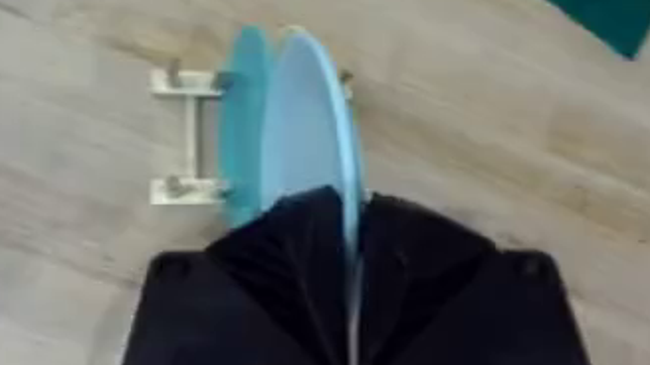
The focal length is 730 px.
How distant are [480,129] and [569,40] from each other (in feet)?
0.325

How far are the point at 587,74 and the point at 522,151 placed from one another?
80 millimetres

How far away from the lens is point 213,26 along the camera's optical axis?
471 mm

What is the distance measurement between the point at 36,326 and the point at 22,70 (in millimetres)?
154

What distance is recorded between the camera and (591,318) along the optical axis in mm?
508

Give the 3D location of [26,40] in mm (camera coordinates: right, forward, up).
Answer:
(-183, 447, 87)

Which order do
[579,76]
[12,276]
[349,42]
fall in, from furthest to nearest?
[579,76] → [349,42] → [12,276]

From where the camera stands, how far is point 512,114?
1.667ft

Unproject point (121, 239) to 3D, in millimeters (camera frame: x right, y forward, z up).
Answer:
(-124, 451, -34)

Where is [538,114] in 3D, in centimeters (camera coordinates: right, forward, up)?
(15.2, 51.2, 4.9)

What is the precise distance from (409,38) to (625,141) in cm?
17.8

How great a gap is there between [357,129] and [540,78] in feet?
0.464

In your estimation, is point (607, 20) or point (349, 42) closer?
point (349, 42)

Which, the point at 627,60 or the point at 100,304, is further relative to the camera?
the point at 627,60

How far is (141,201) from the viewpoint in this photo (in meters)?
0.455

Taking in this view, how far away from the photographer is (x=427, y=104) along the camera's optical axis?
496 mm

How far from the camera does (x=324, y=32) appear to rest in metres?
0.485

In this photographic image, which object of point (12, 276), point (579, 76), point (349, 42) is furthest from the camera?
point (579, 76)

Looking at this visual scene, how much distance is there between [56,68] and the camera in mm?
450

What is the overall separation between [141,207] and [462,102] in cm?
22.6

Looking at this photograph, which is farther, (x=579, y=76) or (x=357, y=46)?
(x=579, y=76)

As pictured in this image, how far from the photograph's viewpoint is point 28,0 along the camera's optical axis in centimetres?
44.9

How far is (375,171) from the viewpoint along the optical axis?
0.485 meters
